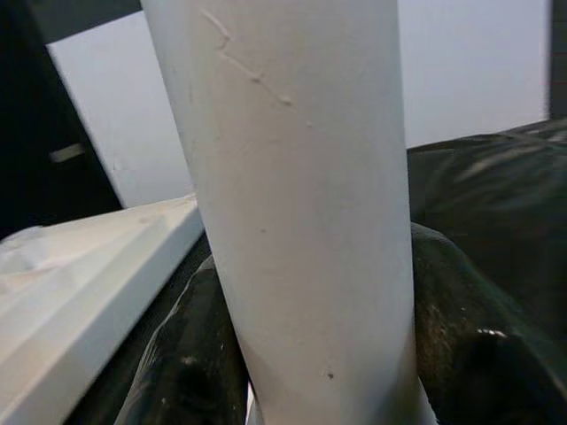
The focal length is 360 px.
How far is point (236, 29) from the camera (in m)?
0.051
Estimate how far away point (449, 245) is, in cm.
6.9
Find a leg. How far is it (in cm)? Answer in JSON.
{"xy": [301, 204], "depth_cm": 5.5}
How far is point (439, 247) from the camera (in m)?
0.068
